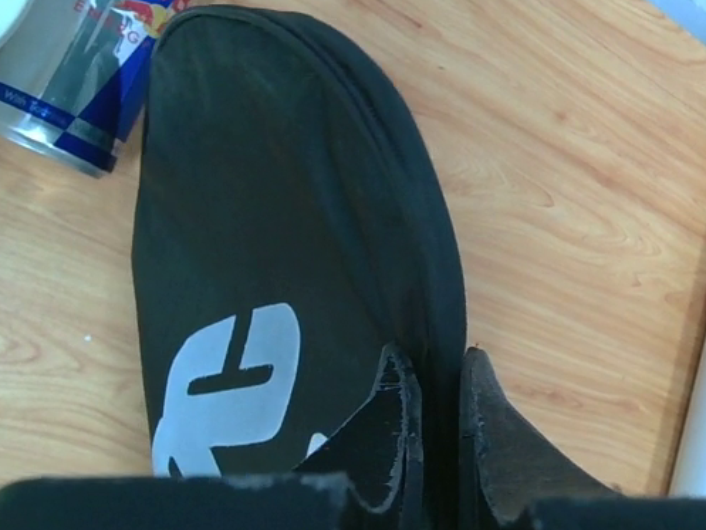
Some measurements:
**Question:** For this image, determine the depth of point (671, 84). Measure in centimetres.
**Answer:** ~38.7cm.

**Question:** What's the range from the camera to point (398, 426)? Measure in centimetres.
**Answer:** ~9.3cm.

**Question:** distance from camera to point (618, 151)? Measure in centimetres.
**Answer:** ~37.9cm.

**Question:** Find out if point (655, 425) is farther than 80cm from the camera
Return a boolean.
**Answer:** False

